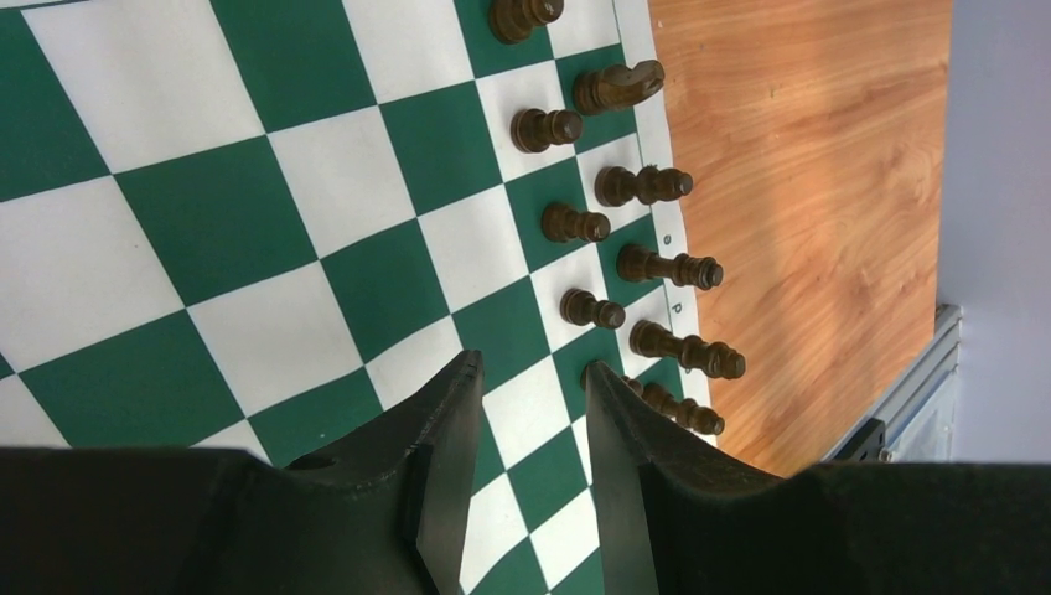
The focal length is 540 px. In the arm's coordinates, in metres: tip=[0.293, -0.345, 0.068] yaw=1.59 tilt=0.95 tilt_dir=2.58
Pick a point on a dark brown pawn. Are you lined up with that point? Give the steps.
Dark brown pawn: at (542, 129)
Spot straight below the gripper: (439, 336)
Error right in the image ≈ 0.032 m
Error up in the image ≈ 0.074 m
Image right, in the arm's axes = (cos(yaw), sin(yaw)) = (cos(1.59), sin(1.59)) = (-0.019, 1.000)
Image up, in the arm's axes = (-sin(yaw), cos(yaw)) = (-1.000, -0.019)
Move = error right * image right + error up * image up = 0.032 * (-0.019, 1.000) + 0.074 * (-1.000, -0.019) = (-0.075, 0.031) m
Goal = tip + move = (0.293, -0.345) + (-0.075, 0.031) = (0.218, -0.314) m
Length of the move = sqrt((-0.075)^2 + 0.031^2) = 0.081 m
Lined up (within 0.02 m)? 0.081 >= 0.02, so no
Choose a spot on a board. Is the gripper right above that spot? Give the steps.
Board: at (275, 197)
Spot straight below the gripper: (439, 336)
Error right in the image ≈ -0.053 m
Error up in the image ≈ 0.047 m
Image right, in the arm's axes = (cos(yaw), sin(yaw)) = (cos(1.59), sin(1.59)) = (-0.019, 1.000)
Image up, in the arm's axes = (-sin(yaw), cos(yaw)) = (-1.000, -0.019)
Move = error right * image right + error up * image up = -0.053 * (-0.019, 1.000) + 0.047 * (-1.000, -0.019) = (-0.046, -0.054) m
Goal = tip + move = (0.293, -0.345) + (-0.046, -0.054) = (0.247, -0.399) m
Length of the move = sqrt((-0.046)^2 + (-0.054)^2) = 0.071 m
Lined up (within 0.02 m)? 0.071 >= 0.02, so no
